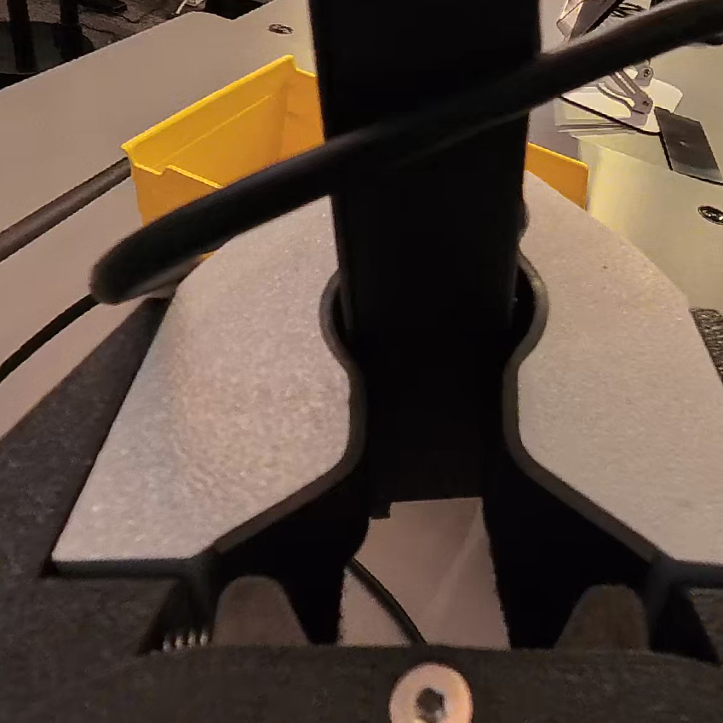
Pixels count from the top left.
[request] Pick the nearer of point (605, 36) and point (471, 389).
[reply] point (605, 36)
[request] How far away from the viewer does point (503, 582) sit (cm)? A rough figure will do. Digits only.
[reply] 37
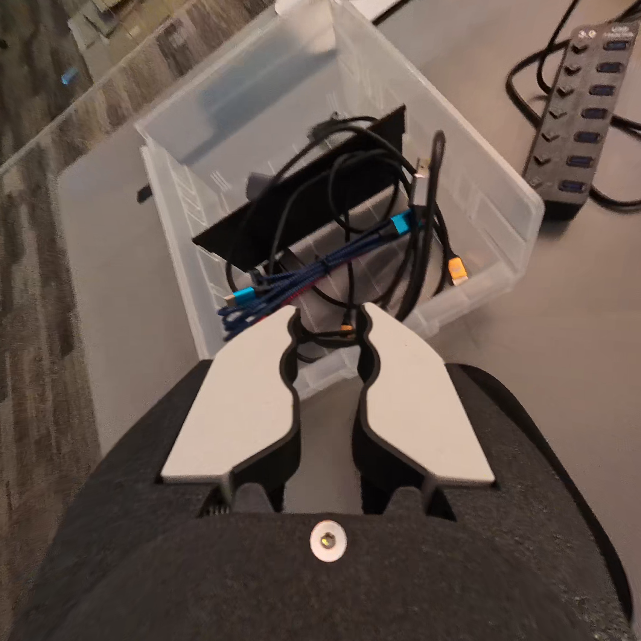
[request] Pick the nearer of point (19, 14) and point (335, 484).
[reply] point (335, 484)
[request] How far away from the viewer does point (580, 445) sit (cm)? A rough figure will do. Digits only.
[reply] 20
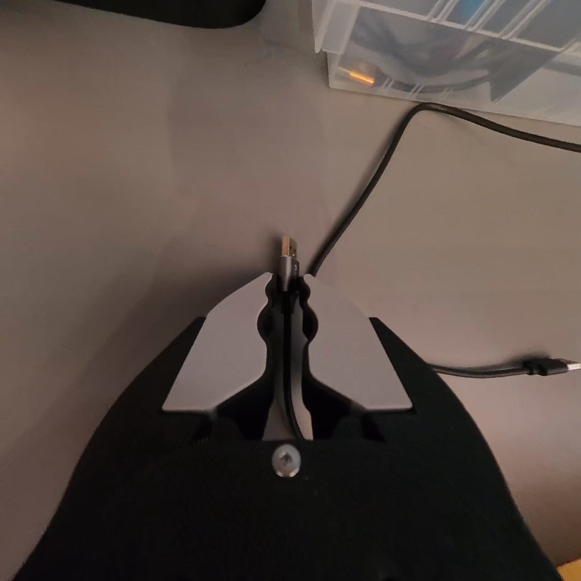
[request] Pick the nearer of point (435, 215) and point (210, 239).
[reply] point (210, 239)
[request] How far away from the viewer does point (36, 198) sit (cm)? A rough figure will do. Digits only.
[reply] 13
